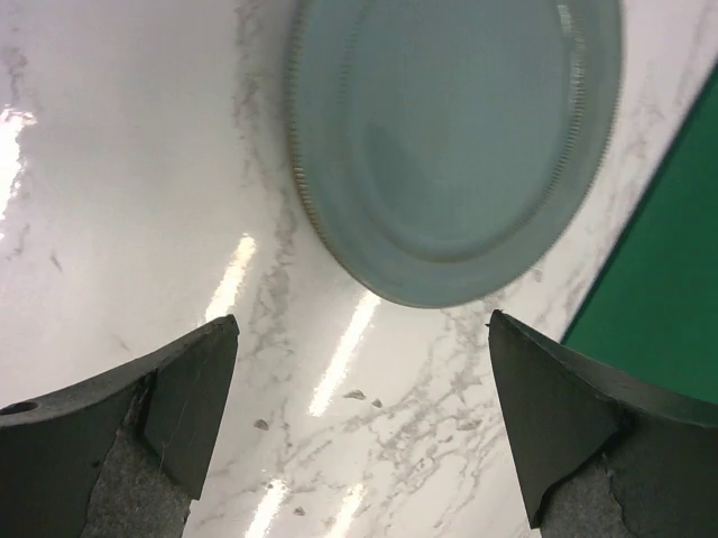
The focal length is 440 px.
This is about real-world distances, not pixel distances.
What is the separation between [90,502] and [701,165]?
1.512 feet

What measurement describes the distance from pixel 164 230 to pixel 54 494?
14.2 cm

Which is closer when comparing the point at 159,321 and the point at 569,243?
the point at 159,321

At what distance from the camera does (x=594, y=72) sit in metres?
0.275

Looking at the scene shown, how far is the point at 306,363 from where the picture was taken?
25.4 cm

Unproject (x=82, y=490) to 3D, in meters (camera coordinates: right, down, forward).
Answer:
(-0.046, 0.035, 0.070)

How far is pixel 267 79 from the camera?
0.191m

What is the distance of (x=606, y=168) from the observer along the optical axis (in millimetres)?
329

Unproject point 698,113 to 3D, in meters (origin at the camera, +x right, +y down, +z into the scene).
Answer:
(0.271, -0.128, 0.353)

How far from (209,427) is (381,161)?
0.158 m

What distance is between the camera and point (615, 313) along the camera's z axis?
0.386 metres

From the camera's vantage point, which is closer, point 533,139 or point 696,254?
point 533,139

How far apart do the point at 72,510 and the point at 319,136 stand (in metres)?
0.176

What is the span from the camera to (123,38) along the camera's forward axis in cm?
16.1

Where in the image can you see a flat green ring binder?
(662, 291)

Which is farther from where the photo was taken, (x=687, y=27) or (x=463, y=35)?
(x=687, y=27)

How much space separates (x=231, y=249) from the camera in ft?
0.686

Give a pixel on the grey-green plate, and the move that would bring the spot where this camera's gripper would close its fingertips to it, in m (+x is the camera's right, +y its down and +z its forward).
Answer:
[449,147], offset (0.049, -0.088, 0.097)

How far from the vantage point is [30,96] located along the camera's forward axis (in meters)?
0.154
